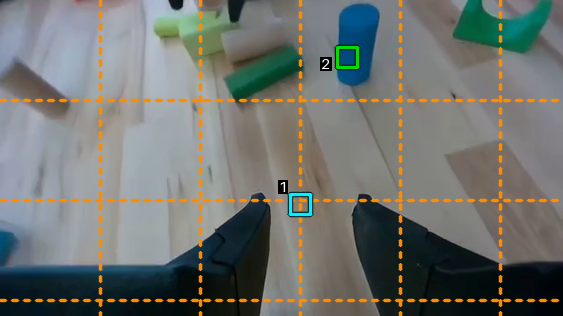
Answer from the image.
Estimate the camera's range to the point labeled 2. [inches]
9.2 inches
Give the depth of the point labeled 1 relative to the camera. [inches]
8.4 inches
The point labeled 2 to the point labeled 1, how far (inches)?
5.0 inches
